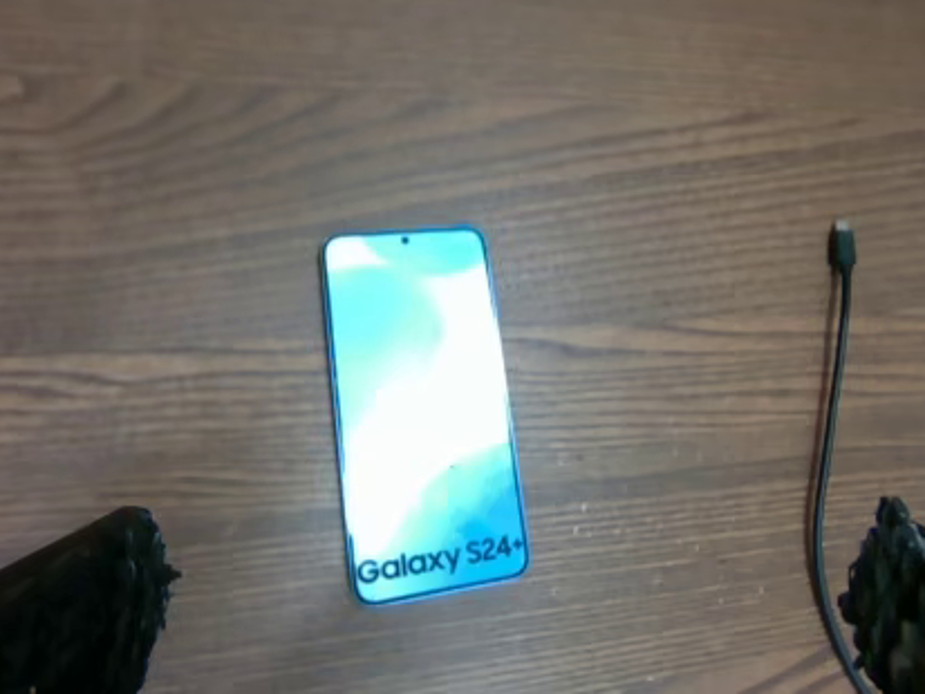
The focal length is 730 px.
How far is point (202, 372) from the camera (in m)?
0.30
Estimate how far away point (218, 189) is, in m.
0.33
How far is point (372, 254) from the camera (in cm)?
32.8
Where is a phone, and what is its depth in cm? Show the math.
Position in the image: (433, 500)
Opposite edges: (407, 231), (442, 592)
Apparent size = sqrt((442 - 407)^2 + (592 - 231)^2) = 363 px
Physical size ≈ 15.7 cm
Distance = focal length * physical size / apparent size = 730 * 15.7 / 363 = 31.6 cm
